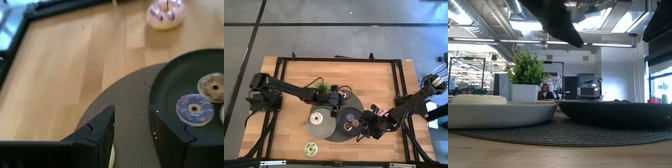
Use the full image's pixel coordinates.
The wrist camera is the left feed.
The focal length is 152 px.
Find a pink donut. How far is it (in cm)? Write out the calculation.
Position in the image: (165, 13)
Edge pixels: (147, 14), (182, 14)
Size in the image = 182 - 147 = 35 px
True size ≈ 7.4 cm
Distance from the camera = focal length · true size / size in the image = 152 · 7.4 / 35 = 32.1 cm
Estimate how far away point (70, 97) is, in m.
0.326
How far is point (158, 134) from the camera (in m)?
0.087
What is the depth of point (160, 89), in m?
0.256
